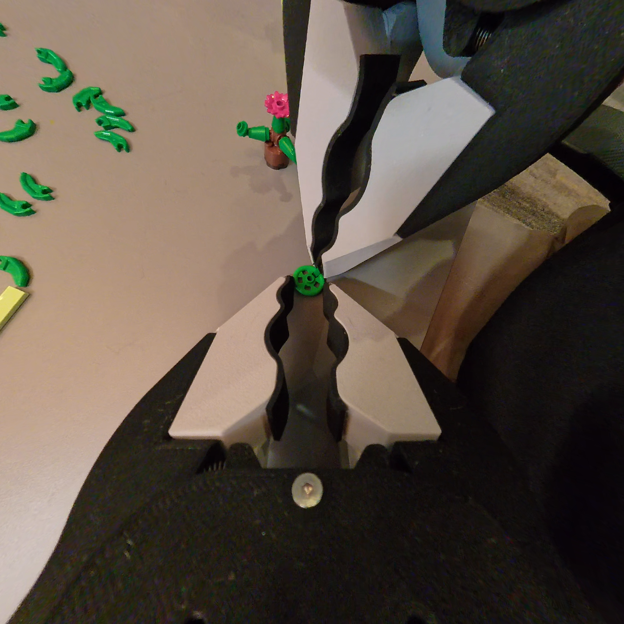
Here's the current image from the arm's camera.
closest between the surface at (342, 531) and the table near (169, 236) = the surface at (342, 531)
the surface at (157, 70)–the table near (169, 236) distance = 11.6 centimeters
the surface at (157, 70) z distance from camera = 16.8 centimeters
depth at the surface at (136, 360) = 13.1 centimeters
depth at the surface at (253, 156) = 16.7 centimeters
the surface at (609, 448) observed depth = 11.4 centimeters
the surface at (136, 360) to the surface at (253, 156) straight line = 13.8 centimeters
